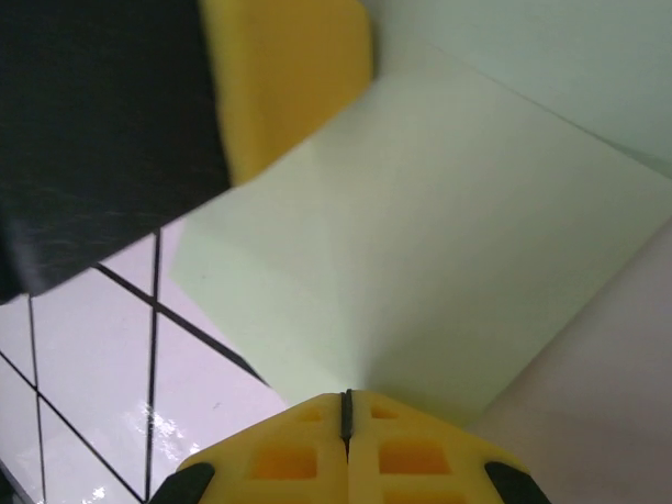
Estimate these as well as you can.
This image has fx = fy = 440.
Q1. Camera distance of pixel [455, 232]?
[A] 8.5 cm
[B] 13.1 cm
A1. A

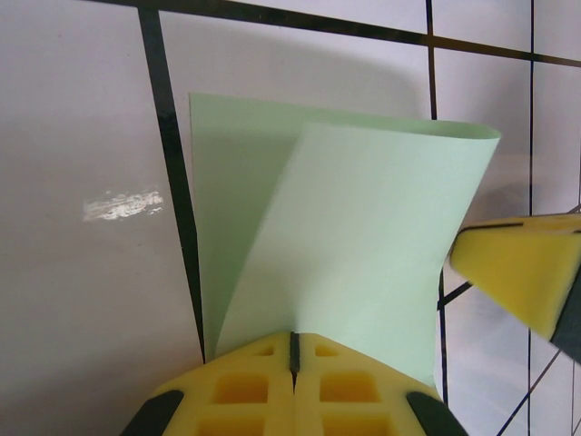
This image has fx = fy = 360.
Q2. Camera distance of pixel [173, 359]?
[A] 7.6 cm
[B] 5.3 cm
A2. A

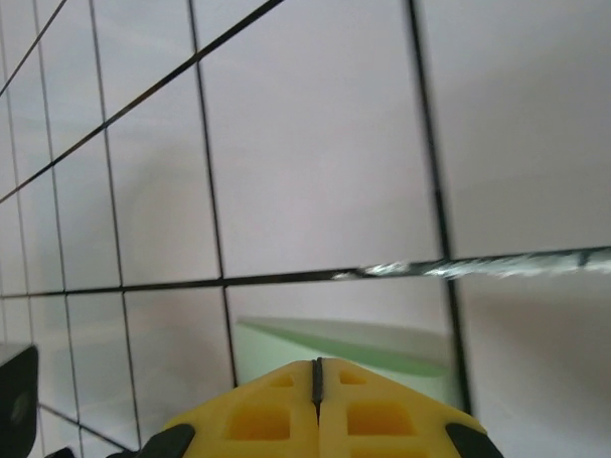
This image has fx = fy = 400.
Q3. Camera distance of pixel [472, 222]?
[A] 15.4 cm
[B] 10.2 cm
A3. B

